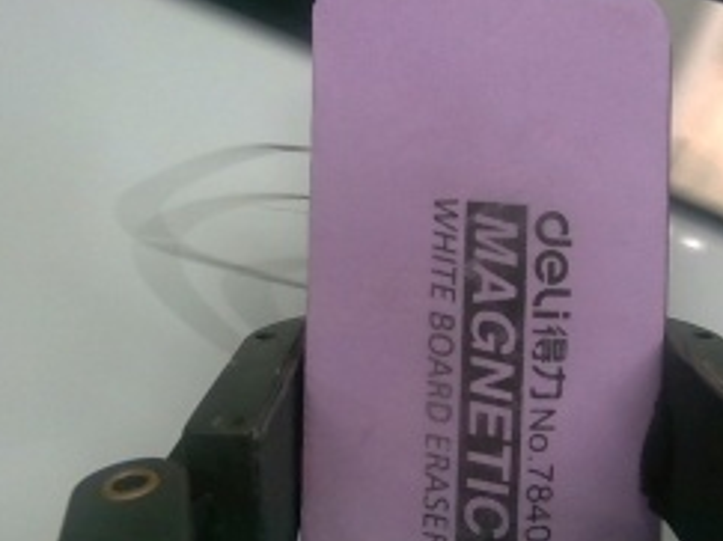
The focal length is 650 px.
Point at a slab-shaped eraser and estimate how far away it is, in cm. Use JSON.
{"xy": [486, 215], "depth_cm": 8.5}
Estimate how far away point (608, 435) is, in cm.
8.6
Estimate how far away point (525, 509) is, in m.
0.086
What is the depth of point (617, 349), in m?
0.086
